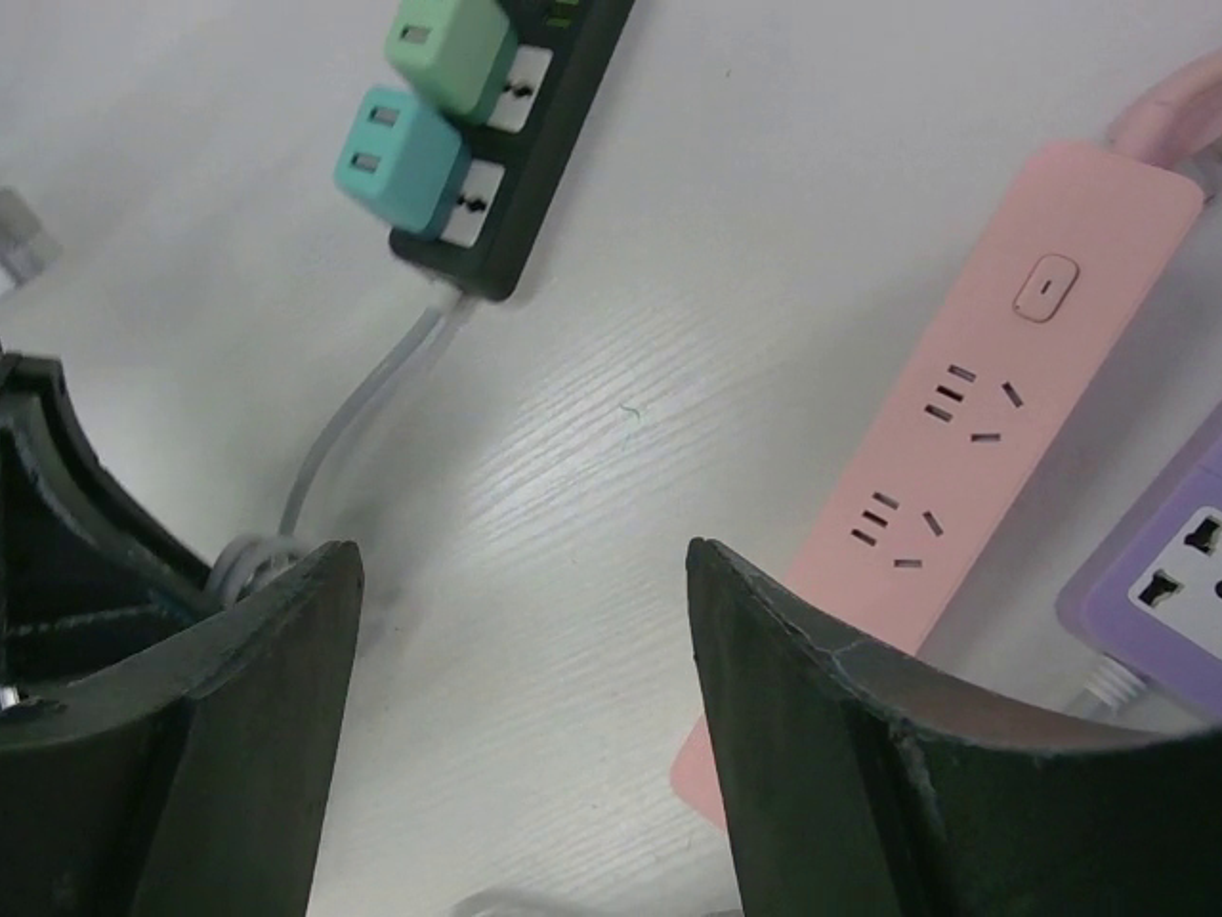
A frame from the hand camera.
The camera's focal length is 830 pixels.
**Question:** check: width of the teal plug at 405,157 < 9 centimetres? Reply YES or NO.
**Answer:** YES

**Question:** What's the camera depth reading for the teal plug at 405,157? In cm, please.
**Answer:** 29.9

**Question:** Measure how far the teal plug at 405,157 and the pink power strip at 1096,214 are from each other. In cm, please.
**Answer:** 21.7

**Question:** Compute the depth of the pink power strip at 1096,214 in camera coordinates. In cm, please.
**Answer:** 22.2

